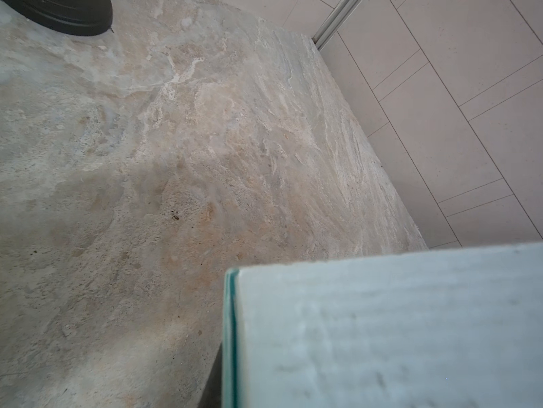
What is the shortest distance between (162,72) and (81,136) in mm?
148

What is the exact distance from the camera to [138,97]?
0.852ft

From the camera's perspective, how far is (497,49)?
1.830 feet

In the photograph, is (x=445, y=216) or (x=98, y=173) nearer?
(x=98, y=173)

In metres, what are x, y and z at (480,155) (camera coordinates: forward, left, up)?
(0.597, -0.466, 0.100)

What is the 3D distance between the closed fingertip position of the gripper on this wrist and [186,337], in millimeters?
133

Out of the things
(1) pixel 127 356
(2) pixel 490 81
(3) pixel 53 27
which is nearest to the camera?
(1) pixel 127 356

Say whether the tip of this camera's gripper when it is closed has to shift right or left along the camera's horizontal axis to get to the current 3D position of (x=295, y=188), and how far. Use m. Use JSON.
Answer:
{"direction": "right", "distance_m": 0.050}

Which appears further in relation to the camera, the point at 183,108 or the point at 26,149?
the point at 183,108

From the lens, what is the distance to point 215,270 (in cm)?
23.6

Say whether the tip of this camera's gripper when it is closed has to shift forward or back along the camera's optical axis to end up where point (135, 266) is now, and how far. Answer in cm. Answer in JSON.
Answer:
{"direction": "forward", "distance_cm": 9.8}

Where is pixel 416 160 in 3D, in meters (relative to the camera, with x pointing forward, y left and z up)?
(0.673, -0.377, 0.104)

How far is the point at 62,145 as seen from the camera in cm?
18.7

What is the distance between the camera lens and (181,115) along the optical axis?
0.951 ft

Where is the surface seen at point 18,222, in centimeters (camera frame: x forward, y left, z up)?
(14.7, 19.3, -1.2)

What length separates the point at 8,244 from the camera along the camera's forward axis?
0.139 metres

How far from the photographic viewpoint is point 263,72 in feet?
1.536

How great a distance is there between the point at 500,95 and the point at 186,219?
2.267 feet

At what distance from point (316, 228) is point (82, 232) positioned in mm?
309

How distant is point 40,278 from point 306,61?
0.676 metres

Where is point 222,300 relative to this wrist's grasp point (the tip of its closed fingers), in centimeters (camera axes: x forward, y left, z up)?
(13.8, 3.8, -3.8)

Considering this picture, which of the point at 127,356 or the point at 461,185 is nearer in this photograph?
the point at 127,356

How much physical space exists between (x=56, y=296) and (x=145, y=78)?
251mm

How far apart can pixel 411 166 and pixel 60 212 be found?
0.756 meters

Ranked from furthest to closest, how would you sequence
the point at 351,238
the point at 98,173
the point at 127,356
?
the point at 351,238
the point at 98,173
the point at 127,356

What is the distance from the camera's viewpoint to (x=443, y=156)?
0.638 metres

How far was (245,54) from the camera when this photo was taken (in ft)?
1.486
